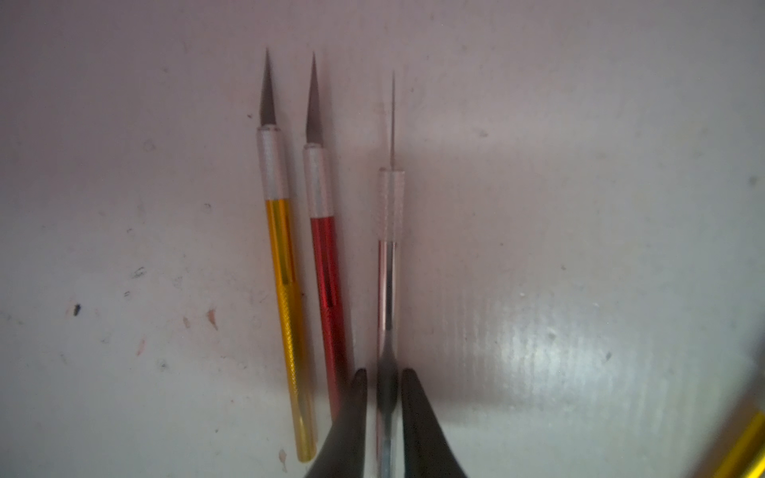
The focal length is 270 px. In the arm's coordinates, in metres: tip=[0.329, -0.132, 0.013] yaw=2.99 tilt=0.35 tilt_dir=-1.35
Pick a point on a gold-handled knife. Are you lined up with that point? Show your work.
Gold-handled knife: at (285, 290)
Spot straight below the gripper: (383, 386)
Gap right in the image ~ -0.033 m
Gap up in the image ~ 0.033 m
Image right, in the arm's axes = (cos(yaw), sin(yaw)) = (cos(2.99), sin(2.99)) = (-0.989, 0.151)
Image up, in the arm's axes = (-sin(yaw), cos(yaw)) = (-0.151, -0.989)
Move = gap right * image right + gap up * image up = -0.033 * (-0.989, 0.151) + 0.033 * (-0.151, -0.989) = (0.028, -0.038) m
Target = tip + move = (0.329, -0.132) + (0.028, -0.038) = (0.357, -0.170) m
Distance to move = sqrt(0.028**2 + (-0.038)**2) = 0.047 m
Lined up (within 0.02 m)? 0.047 >= 0.02, so no
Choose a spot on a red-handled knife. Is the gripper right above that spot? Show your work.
Red-handled knife: at (329, 265)
Spot straight below the gripper: (383, 386)
Gap right in the image ~ -0.018 m
Gap up in the image ~ 0.042 m
Image right, in the arm's axes = (cos(yaw), sin(yaw)) = (cos(2.99), sin(2.99)) = (-0.989, 0.151)
Image up, in the arm's axes = (-sin(yaw), cos(yaw)) = (-0.151, -0.989)
Move = gap right * image right + gap up * image up = -0.018 * (-0.989, 0.151) + 0.042 * (-0.151, -0.989) = (0.011, -0.044) m
Target = tip + move = (0.329, -0.132) + (0.011, -0.044) = (0.340, -0.176) m
Distance to move = sqrt(0.011**2 + (-0.044)**2) = 0.045 m
Lined up (within 0.02 m)? 0.045 >= 0.02, so no
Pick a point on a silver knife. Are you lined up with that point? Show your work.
Silver knife: at (387, 265)
Spot straight below the gripper: (383, 386)
Gap right in the image ~ 0.002 m
Gap up in the image ~ 0.042 m
Image right, in the arm's axes = (cos(yaw), sin(yaw)) = (cos(2.99), sin(2.99)) = (-0.989, 0.151)
Image up, in the arm's axes = (-sin(yaw), cos(yaw)) = (-0.151, -0.989)
Move = gap right * image right + gap up * image up = 0.002 * (-0.989, 0.151) + 0.042 * (-0.151, -0.989) = (-0.008, -0.041) m
Target = tip + move = (0.329, -0.132) + (-0.008, -0.041) = (0.321, -0.173) m
Distance to move = sqrt((-0.008)**2 + (-0.041)**2) = 0.042 m
Lined up (within 0.02 m)? 0.042 >= 0.02, so no
